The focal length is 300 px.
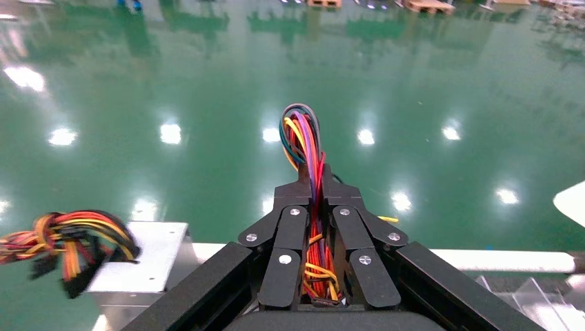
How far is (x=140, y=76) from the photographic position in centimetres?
272.2

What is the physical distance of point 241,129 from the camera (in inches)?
86.06

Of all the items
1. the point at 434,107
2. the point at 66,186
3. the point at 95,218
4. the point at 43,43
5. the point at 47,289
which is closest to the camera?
the point at 95,218

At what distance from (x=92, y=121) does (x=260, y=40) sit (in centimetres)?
207.9

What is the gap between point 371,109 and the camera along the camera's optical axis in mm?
2458

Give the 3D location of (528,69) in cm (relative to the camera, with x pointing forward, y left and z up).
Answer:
(319.9, -250.8, 107.2)

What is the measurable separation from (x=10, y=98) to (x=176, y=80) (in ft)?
4.103

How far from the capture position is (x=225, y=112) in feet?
7.673

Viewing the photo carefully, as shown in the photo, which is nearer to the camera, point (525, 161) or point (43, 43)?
point (525, 161)

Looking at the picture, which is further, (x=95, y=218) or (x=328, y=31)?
(x=328, y=31)

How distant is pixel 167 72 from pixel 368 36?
253.5 centimetres

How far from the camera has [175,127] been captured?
217.2cm

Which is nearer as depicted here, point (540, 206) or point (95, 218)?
point (95, 218)

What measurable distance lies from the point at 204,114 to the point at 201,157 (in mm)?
508

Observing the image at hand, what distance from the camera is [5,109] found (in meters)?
2.239

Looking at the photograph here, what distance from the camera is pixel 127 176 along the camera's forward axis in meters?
1.797

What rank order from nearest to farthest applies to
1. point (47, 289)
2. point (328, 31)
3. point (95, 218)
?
point (95, 218) < point (47, 289) < point (328, 31)

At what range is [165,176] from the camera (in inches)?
71.37

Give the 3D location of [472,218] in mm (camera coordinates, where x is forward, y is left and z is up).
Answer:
(1666, -994, -275)

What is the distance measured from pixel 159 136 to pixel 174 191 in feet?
1.876

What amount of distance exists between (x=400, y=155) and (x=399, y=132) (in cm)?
27.5

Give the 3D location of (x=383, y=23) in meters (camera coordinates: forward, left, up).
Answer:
(4.444, -1.316, 2.169)

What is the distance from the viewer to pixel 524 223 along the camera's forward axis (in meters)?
1.644
